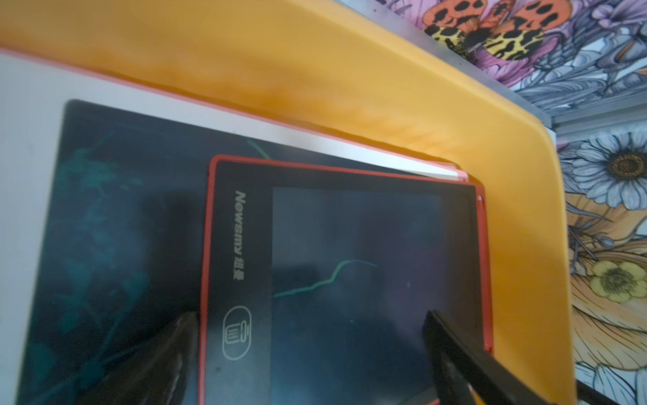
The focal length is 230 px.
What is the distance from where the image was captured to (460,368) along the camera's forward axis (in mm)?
78

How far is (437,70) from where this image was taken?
0.376 ft

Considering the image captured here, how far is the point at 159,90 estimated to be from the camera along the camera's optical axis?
0.313 feet

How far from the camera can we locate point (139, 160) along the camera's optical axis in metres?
0.09

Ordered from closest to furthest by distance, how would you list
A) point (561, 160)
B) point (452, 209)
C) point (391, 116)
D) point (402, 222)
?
point (391, 116), point (402, 222), point (452, 209), point (561, 160)

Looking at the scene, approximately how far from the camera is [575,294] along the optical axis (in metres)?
0.43

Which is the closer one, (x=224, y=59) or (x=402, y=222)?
(x=224, y=59)

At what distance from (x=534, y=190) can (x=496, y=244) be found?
49mm

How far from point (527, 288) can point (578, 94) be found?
1.181 feet

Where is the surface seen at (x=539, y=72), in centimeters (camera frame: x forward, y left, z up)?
(31.8, -28.7, 16.2)

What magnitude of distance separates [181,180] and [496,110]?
182 millimetres

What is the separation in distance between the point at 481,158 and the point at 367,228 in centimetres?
12.3

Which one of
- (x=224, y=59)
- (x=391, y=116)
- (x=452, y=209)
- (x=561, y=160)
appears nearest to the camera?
(x=224, y=59)

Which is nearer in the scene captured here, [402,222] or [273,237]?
[273,237]

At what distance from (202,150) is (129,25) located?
4.6 cm

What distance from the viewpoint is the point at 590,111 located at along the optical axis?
15.67 inches

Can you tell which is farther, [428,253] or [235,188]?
[428,253]

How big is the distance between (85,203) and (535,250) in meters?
0.27

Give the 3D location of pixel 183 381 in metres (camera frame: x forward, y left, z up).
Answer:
(0.086, 0.051, -0.061)

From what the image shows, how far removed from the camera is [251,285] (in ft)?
0.36

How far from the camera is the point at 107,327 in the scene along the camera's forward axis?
0.08 m

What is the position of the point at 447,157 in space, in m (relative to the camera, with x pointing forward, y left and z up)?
(0.196, -0.101, 0.035)

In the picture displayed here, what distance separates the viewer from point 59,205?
7.7cm
